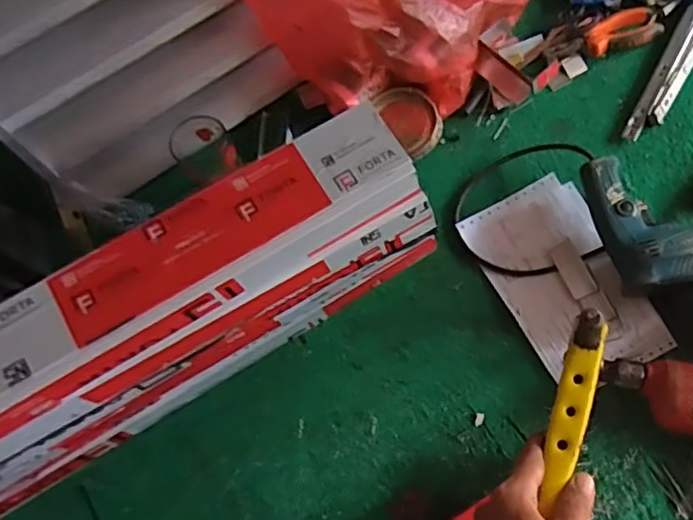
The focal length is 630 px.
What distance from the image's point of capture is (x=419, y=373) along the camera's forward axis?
69.4 cm

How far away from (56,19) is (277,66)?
23.0 cm

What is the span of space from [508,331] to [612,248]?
148 mm

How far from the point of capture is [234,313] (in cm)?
62.8

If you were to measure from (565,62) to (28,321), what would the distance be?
660 mm

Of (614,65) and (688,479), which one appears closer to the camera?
(688,479)

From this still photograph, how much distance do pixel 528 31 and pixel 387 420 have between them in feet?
1.793

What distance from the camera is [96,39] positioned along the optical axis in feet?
2.653

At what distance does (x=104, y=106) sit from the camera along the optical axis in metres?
0.826

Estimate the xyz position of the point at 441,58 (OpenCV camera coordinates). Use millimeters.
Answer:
(123, -246, 808)

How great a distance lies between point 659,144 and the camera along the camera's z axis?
0.744 metres

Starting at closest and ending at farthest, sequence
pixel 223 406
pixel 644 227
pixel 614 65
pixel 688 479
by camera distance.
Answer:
pixel 688 479 → pixel 644 227 → pixel 223 406 → pixel 614 65

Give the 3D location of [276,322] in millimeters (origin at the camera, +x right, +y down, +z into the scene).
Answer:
(-67, 68, 694)

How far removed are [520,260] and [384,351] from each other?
0.192 metres

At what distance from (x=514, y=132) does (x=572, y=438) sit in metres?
0.478

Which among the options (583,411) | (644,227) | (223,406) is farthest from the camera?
(223,406)

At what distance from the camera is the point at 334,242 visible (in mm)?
612

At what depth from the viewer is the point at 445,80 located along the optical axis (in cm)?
82.5

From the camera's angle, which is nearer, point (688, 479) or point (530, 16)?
point (688, 479)

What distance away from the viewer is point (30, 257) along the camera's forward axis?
32.30 inches

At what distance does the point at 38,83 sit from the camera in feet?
2.579

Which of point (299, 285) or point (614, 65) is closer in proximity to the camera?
point (299, 285)

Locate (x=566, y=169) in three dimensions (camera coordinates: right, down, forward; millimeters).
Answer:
(270, -109, 750)
